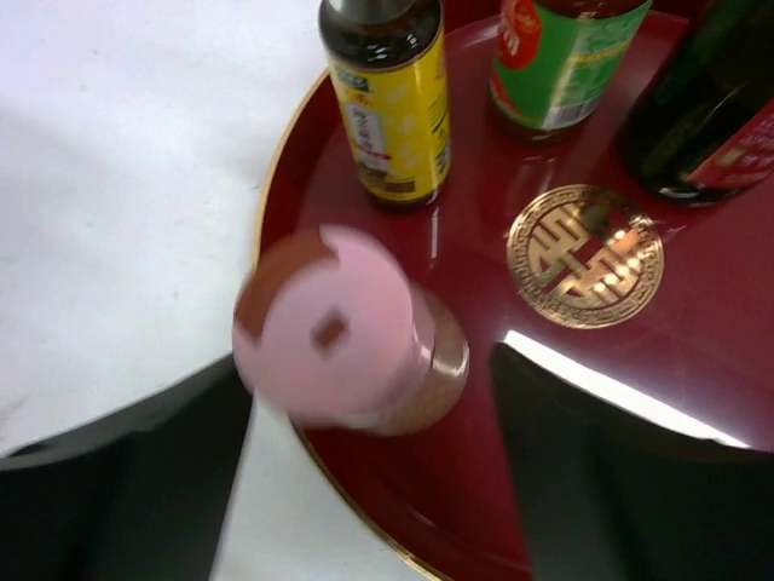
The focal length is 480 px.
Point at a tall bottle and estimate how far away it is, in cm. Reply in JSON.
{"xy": [385, 42], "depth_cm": 13.3}
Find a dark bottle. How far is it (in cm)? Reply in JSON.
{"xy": [697, 136], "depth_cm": 18.0}
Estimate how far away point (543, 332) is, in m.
0.216
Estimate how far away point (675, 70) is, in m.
0.179
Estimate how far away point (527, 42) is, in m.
0.177
